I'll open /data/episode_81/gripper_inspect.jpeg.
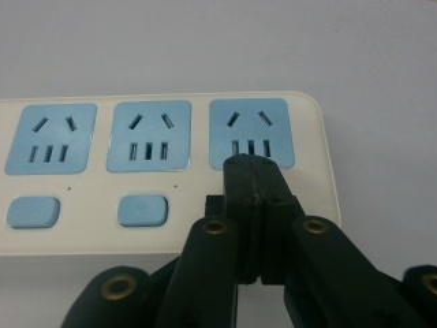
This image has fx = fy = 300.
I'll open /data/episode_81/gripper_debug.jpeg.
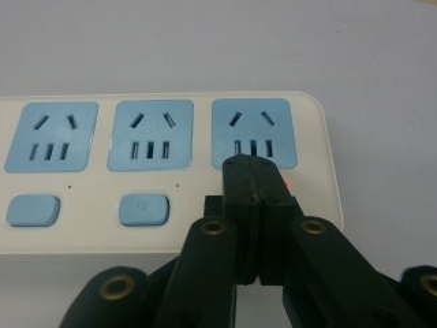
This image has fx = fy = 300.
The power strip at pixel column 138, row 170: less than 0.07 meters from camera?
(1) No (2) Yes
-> (1)
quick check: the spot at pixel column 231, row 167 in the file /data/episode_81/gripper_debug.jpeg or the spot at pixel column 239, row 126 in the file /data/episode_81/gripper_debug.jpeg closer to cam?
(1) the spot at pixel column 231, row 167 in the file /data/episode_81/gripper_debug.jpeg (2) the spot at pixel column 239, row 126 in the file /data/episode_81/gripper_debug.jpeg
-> (1)
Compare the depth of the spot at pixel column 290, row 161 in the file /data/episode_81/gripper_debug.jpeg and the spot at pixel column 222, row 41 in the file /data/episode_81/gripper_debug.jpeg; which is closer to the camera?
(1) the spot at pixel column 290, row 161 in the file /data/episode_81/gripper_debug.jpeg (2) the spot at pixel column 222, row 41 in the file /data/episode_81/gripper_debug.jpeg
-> (1)
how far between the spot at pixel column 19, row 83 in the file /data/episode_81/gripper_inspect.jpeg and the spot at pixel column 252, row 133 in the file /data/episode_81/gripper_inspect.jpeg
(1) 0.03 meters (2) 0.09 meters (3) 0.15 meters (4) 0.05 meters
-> (3)
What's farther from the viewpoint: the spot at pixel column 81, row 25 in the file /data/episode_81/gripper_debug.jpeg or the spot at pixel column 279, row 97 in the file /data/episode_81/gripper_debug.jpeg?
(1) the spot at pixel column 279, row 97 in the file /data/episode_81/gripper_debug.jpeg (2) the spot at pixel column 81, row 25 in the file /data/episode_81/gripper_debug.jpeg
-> (2)
